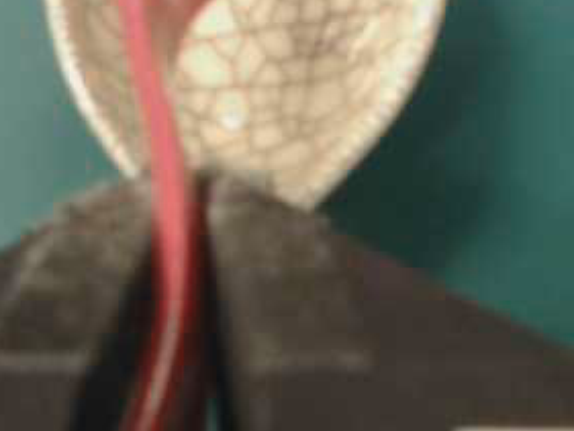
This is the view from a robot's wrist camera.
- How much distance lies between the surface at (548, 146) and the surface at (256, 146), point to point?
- 50mm
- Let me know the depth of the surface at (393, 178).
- 212mm
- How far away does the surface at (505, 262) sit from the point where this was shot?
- 206mm
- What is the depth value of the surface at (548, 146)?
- 217mm
